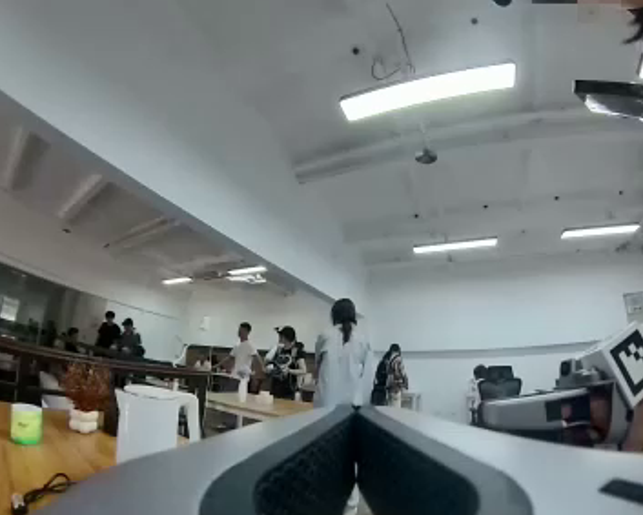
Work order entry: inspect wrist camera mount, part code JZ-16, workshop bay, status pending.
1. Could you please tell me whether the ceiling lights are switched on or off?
Switched on
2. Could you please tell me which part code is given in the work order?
The part code given is JZ-16.
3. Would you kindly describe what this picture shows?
A wide-angle view from behind a dark and grey gripper shows a white-walled room with several people, wooden tables, a white jug-like container and long ceiling lights.
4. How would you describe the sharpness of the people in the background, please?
Somewhat soft and blurry
5. What's the depth to the kettle at (146, 421)? A rough figure will do. Don't use digits.
Fifty-one centimetres
